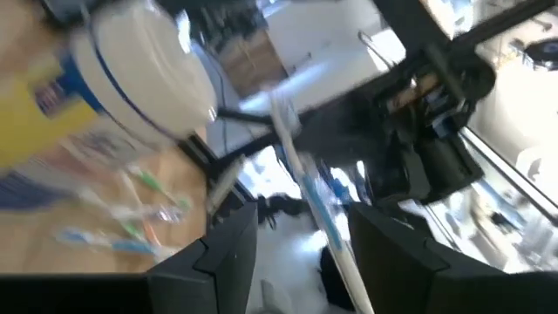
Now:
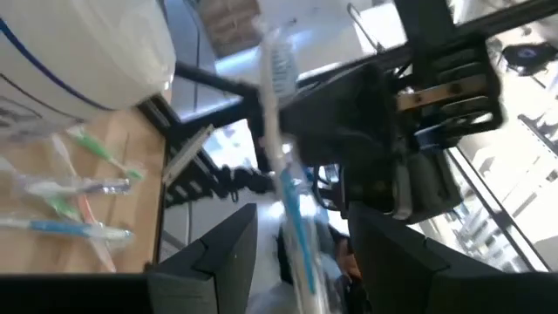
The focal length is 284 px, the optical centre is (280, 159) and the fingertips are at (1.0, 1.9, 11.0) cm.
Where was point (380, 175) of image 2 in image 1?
[394, 165]
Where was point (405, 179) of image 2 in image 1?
[418, 164]
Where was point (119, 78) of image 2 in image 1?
[182, 109]
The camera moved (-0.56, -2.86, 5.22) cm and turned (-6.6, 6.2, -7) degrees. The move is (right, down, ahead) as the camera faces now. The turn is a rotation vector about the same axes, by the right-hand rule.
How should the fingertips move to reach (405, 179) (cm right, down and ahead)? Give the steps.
Same point in image 1: (418, 164)
Lens distortion: small
With the camera's turn undone = (418, 164) rotated by (6.6, -6.2, 7) degrees = (382, 146)
Disparity in y = 146 - 179 = -33 px
Pixels from centre = 146 - 159 = -13 px
Depth = (focal length × move down - pixels from centre × move ahead) / disparity = (284 × (-2.86) - (-13) × 5.22) / (-33) = (-812.24 - (-67.86)) / (-33) = -744.38 / (-33) = 22.6 cm
Right of the camera = (x - centre x) × depth / focal length = (405 - 280) × 22.6 / 284 = 9.9 cm
Down from the camera = (y - centre y) × depth / focal length = (179 - 159) × 22.6 / 284 = 1.6 cm
Offset = (right, down, depth) - fingertips = (9.9, 1.6, 22.6) - (1.0, 1.9, 11.0) = (8.9, -0.3, 11.6) cm
Between the fingers? no
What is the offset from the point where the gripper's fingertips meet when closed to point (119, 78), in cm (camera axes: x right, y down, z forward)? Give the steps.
Same point in image 1: (182, 109)
Lens distortion: small
With the camera's turn undone = (182, 109) rotated by (6.6, -6.2, 7) degrees = (152, 57)
Disparity in x = 152 - 119 = 33 px
Pixels from centre = 152 - 280 = -128 px
Depth = (focal length × move right - pixels from centre × move ahead) / disparity = (284 × (-0.56) - (-128) × 5.22) / 33 = (-159.04 - (-668.16)) / 33 = 509.12 / 33 = 15.4 cm
Right of the camera = (x - centre x) × depth / focal length = (119 - 280) × 15.4 / 284 = -8.7 cm
Down from the camera = (y - centre y) × depth / focal length = (78 - 159) × 15.4 / 284 = -4.4 cm
Offset = (right, down, depth) - fingertips = (-8.7, -4.4, 15.4) - (1.0, 1.9, 11.0) = (-9.7, -6.3, 4.4) cm
Between the fingers? no
